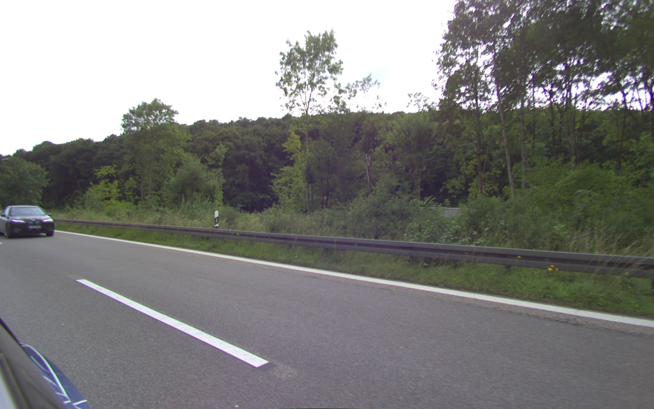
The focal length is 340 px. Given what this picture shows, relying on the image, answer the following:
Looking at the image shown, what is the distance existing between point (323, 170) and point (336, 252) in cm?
1925

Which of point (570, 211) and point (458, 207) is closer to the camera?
point (570, 211)

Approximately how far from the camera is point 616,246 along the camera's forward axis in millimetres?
7642

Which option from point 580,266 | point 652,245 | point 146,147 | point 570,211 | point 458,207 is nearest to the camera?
point 580,266

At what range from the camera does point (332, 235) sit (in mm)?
9953

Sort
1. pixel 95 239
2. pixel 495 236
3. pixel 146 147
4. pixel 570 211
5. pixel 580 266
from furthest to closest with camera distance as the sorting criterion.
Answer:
pixel 146 147 > pixel 95 239 > pixel 495 236 > pixel 570 211 > pixel 580 266

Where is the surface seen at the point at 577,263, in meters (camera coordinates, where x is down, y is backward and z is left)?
(0.93, -5.44, -4.09)

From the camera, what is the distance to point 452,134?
38685 mm

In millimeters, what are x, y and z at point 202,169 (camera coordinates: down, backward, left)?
(-4051, -42404, 14874)

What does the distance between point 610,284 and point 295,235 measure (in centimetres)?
803

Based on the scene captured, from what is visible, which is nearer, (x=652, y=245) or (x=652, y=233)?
(x=652, y=245)

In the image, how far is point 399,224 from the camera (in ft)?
33.4

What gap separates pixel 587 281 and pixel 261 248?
308 inches

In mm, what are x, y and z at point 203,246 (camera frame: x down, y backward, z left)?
(1565, -12646, 4393)

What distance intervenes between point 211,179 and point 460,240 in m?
37.8

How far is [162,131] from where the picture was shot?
56797 millimetres

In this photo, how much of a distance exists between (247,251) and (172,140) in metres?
49.8

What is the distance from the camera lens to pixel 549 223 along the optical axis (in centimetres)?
821

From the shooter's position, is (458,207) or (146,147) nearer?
(458,207)

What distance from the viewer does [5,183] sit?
6848 cm

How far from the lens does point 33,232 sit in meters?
20.2

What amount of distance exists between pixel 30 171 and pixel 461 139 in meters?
82.9

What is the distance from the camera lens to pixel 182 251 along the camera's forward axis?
12121 millimetres
